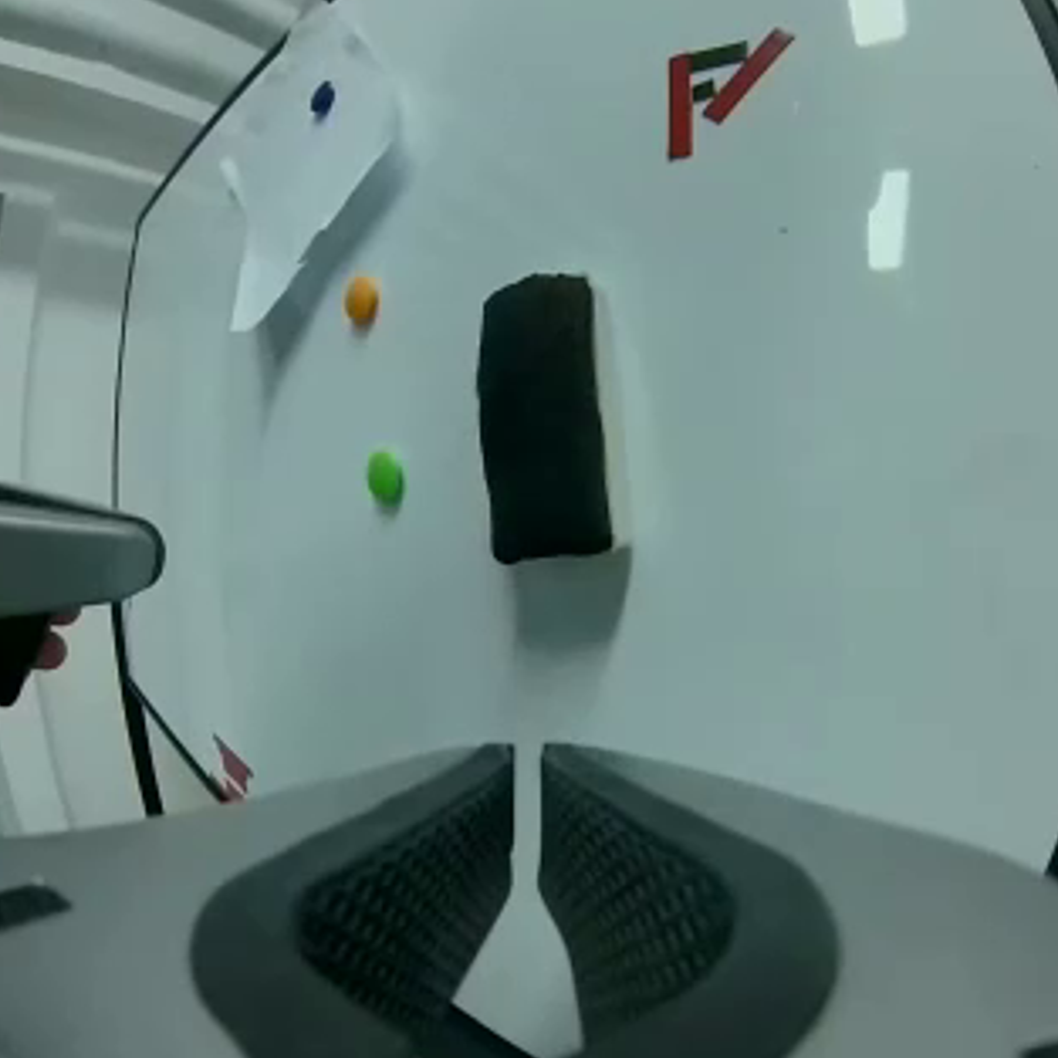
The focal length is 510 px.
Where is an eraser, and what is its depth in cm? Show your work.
Position in the image: (542, 417)
Edge pixels: (536, 274), (562, 560)
Size in the image = √((562 − 536)² + (560 − 274)²) = 287 px
True size ≈ 11.1 cm
Distance from the camera = focal length × true size / size in the image = 510 × 11.1 / 287 = 19.7 cm
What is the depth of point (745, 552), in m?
0.177
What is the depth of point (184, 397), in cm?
54.4
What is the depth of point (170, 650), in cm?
59.5
